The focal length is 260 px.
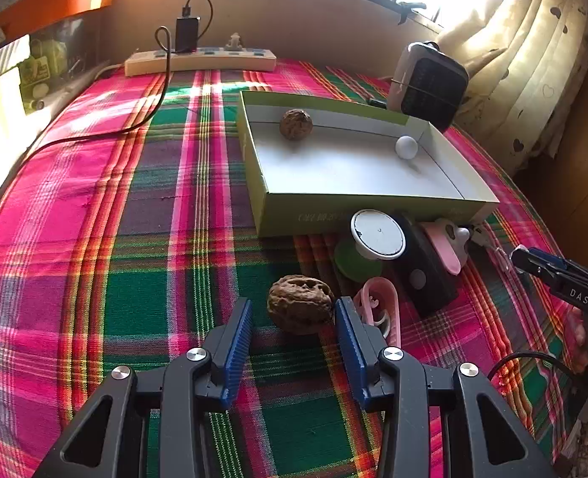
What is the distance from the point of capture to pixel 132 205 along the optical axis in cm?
15.1

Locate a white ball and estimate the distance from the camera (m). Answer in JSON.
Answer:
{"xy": [406, 148], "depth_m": 0.251}

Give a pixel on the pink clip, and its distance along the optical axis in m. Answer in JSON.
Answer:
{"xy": [380, 310], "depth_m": 0.129}

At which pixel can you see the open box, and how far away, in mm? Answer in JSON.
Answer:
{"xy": [361, 196], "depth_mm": 145}

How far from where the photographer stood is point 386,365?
0.073 meters

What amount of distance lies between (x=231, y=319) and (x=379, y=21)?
68.1 cm

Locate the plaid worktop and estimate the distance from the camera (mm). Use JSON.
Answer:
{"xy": [124, 247], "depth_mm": 131}

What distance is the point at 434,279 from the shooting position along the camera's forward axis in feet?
0.447

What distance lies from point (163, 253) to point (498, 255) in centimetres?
27.9

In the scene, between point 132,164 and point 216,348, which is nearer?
point 216,348

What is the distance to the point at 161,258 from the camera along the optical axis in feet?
0.439

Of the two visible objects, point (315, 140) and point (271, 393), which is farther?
point (315, 140)

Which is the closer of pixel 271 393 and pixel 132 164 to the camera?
pixel 271 393

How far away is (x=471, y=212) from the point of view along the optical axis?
199 millimetres

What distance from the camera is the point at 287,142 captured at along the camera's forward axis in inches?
8.88

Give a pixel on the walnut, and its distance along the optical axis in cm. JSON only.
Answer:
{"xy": [300, 304], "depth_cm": 11.1}

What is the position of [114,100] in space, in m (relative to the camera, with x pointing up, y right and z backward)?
(0.173, -0.226, -0.235)

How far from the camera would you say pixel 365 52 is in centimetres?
49.7

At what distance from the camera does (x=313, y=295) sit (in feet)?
0.372

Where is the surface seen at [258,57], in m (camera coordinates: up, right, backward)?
(0.294, -0.058, -0.346)

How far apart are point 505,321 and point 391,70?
0.633m

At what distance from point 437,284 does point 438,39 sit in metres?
0.643
